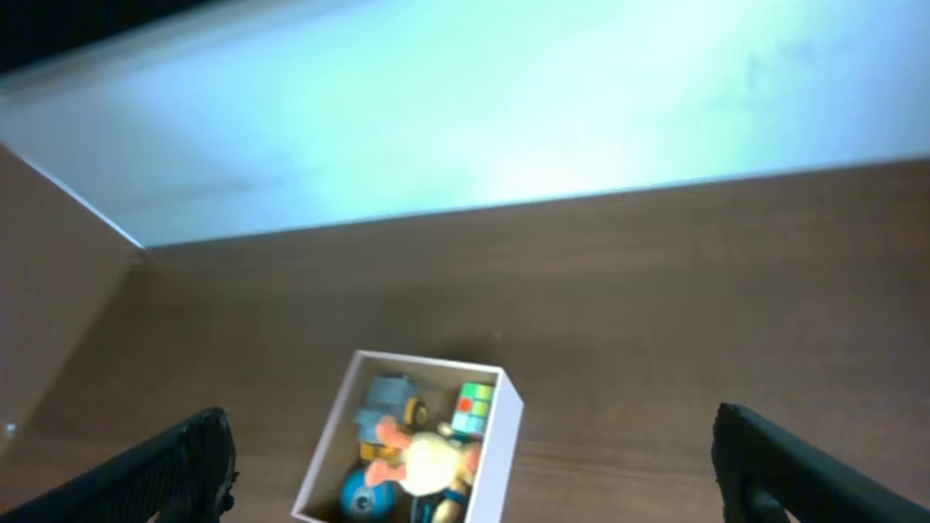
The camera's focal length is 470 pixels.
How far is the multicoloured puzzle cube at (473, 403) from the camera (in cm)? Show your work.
Actual size ≈ 5.6 cm
Edge pixels: (466, 433), (479, 384)
Size in the image = √((479 − 466)² + (433 − 384)²) = 51 px
Distance = focal length × actual size / size in the image = 470 × 5.6 / 51 = 51.6 cm
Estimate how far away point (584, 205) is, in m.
0.745
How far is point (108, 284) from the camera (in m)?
1.004
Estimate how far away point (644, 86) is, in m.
0.590
